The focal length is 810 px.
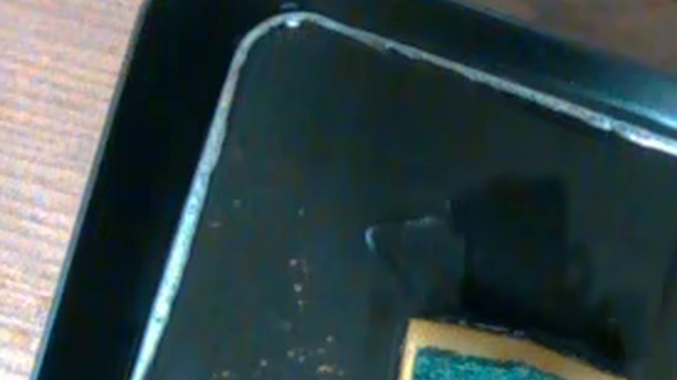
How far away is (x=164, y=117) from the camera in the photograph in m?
0.205

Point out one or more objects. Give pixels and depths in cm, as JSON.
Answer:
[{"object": "rectangular tray", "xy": [211, 215], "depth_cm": 21.6}]

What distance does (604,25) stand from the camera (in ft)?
0.659

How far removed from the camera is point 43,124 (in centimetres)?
23.0

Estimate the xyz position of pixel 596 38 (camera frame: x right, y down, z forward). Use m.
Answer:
(0.066, -0.039, 0.201)

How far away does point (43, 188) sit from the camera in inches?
9.05

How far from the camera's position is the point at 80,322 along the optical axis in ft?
0.653

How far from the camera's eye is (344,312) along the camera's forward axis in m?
0.209

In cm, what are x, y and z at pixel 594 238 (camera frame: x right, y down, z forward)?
(6.4, 1.2, 19.6)

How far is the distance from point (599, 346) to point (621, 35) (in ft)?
0.261

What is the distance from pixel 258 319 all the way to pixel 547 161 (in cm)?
8.5

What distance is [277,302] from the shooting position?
0.213 meters

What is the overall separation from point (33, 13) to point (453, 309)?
131 millimetres

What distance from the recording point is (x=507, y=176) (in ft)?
0.660

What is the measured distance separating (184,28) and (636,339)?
0.131 m
